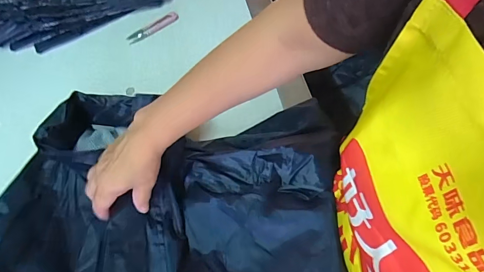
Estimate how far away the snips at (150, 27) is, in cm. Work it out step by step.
Opposite edges: (128, 41), (178, 14)
Physical size: about 10.9 cm
Size in the image = sqrt((178 - 128)^2 + (41 - 14)^2) = 57 px
Focal length: about 360 px
Depth = focal length * physical size / size in the image = 360 * 10.9 / 57 = 68.8 cm
